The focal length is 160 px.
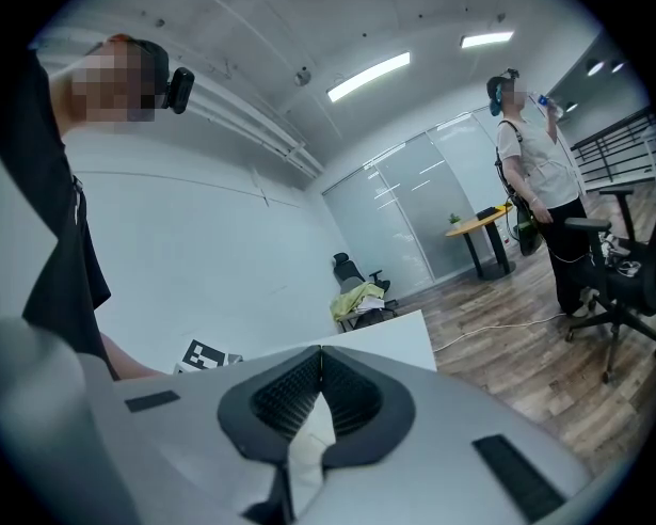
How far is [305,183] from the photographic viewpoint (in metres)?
2.821

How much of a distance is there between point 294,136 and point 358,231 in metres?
1.915

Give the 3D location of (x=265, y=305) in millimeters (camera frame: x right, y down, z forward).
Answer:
(-472, 326, 1144)

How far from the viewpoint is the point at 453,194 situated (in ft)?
6.343

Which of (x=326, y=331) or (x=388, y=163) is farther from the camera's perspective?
(x=388, y=163)

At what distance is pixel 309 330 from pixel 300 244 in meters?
1.000

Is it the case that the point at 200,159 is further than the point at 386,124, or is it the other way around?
the point at 386,124

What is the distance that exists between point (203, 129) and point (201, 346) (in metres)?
2.203

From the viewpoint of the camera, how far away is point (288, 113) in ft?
6.060

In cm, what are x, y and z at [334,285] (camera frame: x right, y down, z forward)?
(9.0, 32.4, 225.0)

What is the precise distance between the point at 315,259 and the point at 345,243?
820 mm

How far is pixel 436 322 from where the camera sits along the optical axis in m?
1.407

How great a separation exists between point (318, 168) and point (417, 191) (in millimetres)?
1651

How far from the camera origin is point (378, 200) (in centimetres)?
241.4

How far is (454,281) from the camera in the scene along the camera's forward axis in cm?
195.6

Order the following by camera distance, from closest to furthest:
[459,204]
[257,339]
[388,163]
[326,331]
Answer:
[257,339] < [326,331] < [459,204] < [388,163]

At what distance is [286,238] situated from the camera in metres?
1.751

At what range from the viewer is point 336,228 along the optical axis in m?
2.726

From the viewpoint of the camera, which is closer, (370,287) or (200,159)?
(200,159)

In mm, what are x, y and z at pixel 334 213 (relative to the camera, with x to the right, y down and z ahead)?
(112, -841, 2720)

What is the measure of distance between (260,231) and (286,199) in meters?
0.910

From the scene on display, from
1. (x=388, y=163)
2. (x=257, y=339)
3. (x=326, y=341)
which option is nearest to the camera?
(x=326, y=341)

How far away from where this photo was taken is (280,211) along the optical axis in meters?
1.869
